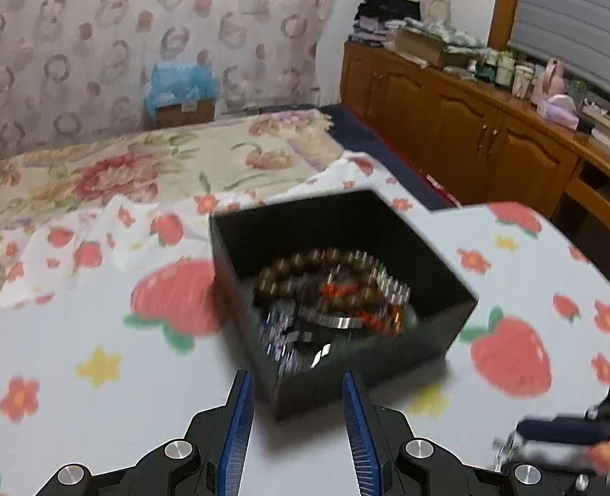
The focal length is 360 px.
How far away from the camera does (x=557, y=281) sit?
1.013ft

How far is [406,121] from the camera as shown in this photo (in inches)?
68.34

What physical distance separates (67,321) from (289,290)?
0.17 metres

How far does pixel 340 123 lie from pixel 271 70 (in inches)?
33.39

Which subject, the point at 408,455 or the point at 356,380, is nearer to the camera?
the point at 408,455

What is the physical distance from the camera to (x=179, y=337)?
22.5 centimetres

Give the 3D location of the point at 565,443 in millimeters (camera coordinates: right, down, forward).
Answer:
(153, 107, 147)

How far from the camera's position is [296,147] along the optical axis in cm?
115.1

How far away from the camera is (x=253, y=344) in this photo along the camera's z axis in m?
0.18

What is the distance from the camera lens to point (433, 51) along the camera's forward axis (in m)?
1.44

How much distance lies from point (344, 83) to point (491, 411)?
7.441 ft

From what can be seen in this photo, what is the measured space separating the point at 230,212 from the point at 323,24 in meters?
2.07

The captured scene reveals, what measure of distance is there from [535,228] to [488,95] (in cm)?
116.0

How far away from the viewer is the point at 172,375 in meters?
0.20

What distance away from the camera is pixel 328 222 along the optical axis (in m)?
0.28

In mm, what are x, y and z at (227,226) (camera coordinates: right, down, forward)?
(-52, -15, 240)

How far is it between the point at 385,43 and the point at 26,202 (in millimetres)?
1825

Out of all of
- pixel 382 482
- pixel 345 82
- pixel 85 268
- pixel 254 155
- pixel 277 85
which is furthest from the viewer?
pixel 345 82

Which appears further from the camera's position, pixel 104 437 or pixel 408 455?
pixel 104 437

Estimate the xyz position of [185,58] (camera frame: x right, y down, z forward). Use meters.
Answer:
(-0.628, -1.035, 1.688)

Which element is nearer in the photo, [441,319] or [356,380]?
[356,380]

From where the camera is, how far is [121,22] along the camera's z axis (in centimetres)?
139.3

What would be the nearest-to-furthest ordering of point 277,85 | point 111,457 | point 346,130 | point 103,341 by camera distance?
point 111,457
point 103,341
point 346,130
point 277,85
